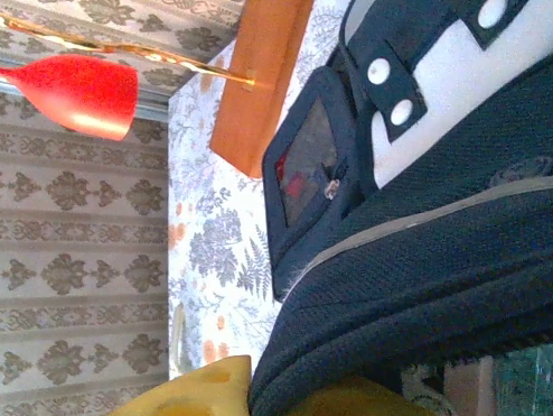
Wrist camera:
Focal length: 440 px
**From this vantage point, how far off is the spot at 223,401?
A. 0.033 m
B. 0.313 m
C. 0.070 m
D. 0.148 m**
C.

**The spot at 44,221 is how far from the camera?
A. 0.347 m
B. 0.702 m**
B.

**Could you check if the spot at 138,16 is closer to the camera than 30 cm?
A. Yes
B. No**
B.

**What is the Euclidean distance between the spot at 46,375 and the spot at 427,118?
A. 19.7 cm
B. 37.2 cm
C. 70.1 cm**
C.

